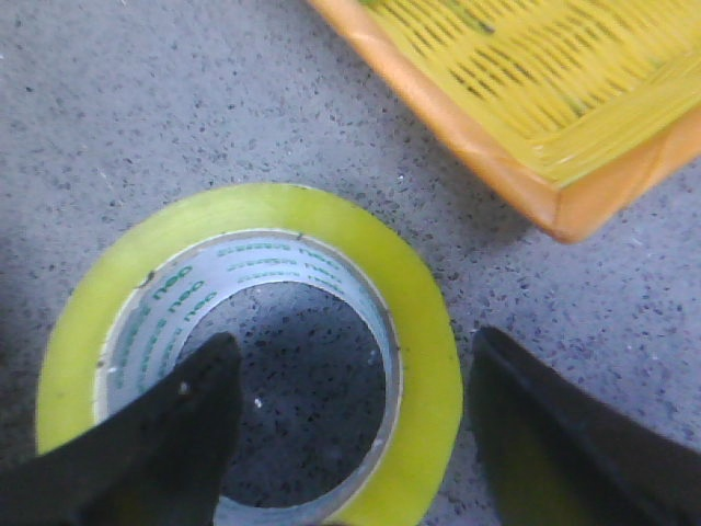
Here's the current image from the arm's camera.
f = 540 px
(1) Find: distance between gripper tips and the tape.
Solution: Around 6.8 centimetres, I'd say.
